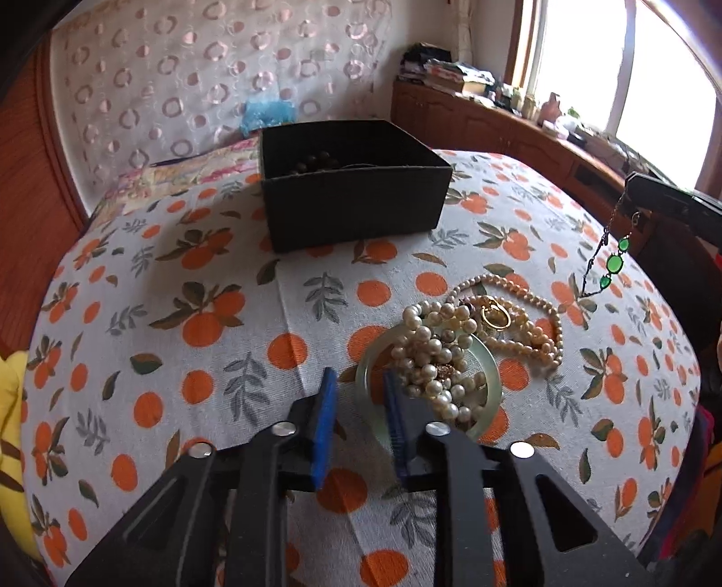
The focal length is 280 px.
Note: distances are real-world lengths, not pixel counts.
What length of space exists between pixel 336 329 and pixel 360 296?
2.7 centimetres

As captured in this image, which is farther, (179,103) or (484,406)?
(179,103)

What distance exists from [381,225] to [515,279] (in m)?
0.108

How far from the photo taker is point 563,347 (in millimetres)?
150

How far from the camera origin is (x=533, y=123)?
40.58 inches

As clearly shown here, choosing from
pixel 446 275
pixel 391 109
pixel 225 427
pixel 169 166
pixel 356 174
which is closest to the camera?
pixel 225 427

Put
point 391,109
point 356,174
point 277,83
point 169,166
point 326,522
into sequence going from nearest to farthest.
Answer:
point 326,522
point 356,174
point 169,166
point 277,83
point 391,109

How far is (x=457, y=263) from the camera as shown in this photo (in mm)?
189

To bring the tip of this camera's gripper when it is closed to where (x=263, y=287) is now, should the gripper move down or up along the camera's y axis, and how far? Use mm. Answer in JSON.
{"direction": "up", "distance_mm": 47}

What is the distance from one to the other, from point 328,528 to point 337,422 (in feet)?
0.163

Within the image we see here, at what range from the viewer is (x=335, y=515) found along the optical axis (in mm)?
92

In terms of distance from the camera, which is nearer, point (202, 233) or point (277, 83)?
point (202, 233)

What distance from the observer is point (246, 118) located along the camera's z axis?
1442 millimetres

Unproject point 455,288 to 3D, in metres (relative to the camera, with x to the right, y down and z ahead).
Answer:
(0.061, -0.012, 0.169)

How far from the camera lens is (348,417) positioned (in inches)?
4.73

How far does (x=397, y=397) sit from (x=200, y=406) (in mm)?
96

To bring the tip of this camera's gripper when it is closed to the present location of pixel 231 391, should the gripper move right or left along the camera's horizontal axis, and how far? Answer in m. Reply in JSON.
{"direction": "left", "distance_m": 0.063}

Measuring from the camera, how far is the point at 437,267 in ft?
0.606

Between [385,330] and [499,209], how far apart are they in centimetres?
19.8

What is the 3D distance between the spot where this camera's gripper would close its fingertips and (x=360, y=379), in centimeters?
0.3

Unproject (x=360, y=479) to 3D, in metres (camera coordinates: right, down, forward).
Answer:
(0.000, 0.074, 0.103)

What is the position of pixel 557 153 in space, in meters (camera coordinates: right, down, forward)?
(0.897, -0.700, 0.885)

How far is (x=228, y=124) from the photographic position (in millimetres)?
1426

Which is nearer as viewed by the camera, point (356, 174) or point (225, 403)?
point (225, 403)

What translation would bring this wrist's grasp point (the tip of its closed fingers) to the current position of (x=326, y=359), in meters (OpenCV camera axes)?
(-0.017, -0.009, 0.007)

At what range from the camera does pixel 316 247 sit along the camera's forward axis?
0.188m

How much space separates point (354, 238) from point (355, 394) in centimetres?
11.1
